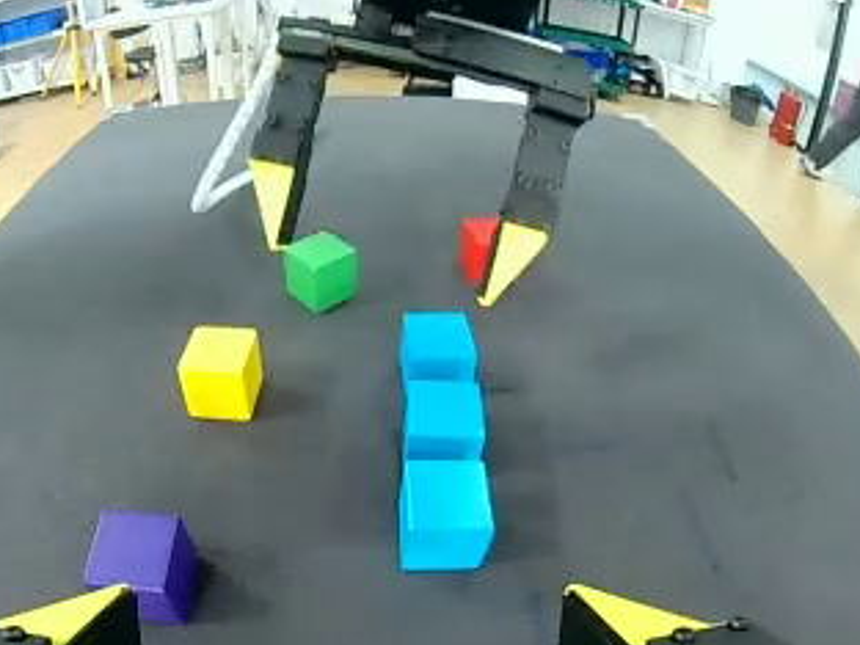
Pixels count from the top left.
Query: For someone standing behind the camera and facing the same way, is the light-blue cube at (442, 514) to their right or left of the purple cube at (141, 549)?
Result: right
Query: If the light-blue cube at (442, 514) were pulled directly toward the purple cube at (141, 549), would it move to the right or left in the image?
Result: left
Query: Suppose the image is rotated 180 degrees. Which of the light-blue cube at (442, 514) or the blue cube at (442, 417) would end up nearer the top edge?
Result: the light-blue cube
